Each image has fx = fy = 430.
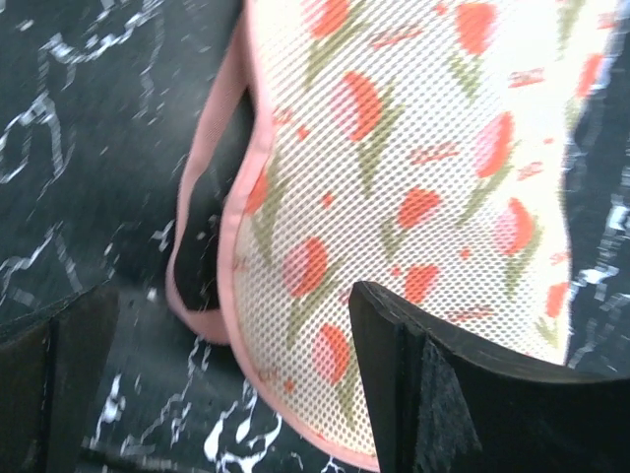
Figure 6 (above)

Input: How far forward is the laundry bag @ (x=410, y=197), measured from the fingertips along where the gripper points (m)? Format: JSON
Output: {"value_m": 0.057}
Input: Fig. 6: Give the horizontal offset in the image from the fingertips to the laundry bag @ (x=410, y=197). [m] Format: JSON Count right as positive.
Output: {"right_m": 0.080}
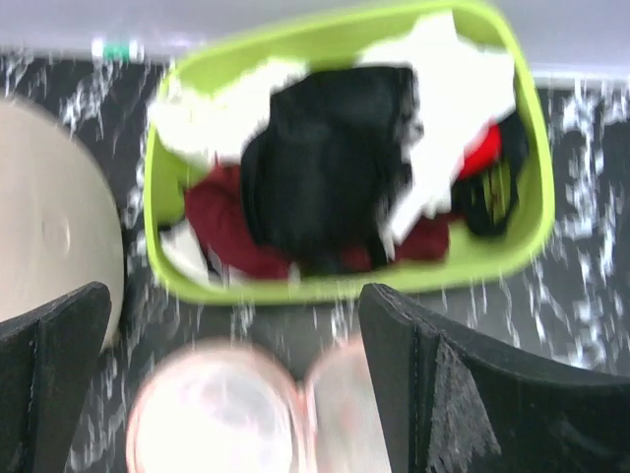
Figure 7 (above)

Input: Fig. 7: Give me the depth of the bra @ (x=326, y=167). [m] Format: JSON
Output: {"value_m": 0.376}
